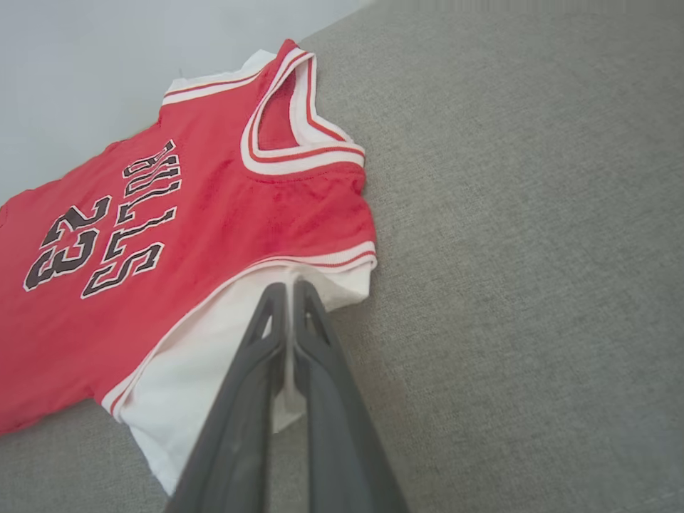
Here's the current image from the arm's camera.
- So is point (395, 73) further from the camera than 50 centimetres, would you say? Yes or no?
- no
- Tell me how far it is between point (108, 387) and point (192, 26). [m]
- around 0.551 metres
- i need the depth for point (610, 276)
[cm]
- around 15.5 centimetres
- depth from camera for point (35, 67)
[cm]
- around 49.8 centimetres
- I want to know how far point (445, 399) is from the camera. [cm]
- around 14.8 centimetres
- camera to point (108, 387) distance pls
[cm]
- around 18.0 centimetres
